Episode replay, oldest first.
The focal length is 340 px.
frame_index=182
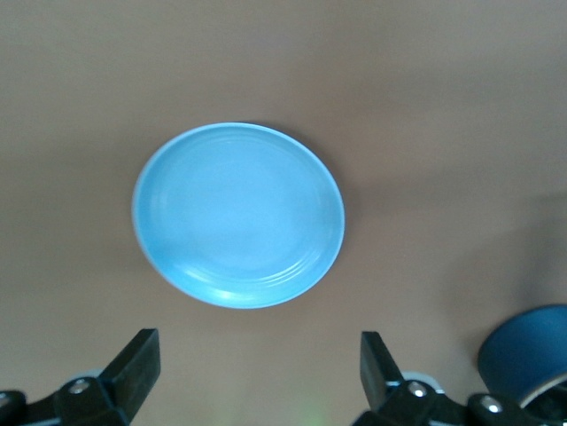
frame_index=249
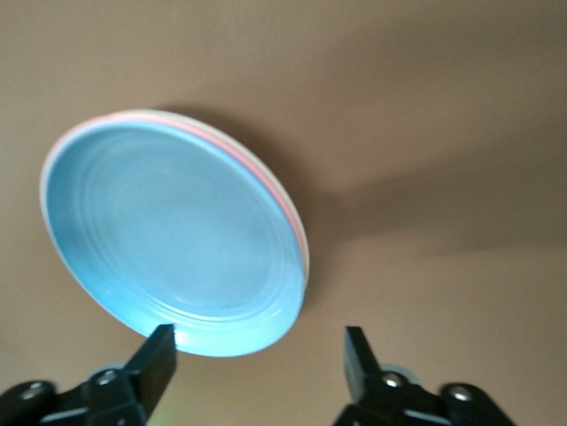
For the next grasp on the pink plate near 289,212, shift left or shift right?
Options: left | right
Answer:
right
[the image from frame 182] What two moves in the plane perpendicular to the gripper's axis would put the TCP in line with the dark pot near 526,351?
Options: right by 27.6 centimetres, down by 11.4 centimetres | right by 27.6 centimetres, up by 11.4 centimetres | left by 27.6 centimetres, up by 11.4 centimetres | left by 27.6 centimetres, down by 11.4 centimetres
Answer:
right by 27.6 centimetres, down by 11.4 centimetres
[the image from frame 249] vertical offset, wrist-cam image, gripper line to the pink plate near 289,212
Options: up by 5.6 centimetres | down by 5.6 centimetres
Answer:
up by 5.6 centimetres
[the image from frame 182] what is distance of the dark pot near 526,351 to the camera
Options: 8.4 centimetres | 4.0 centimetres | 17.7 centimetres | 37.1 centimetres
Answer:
37.1 centimetres
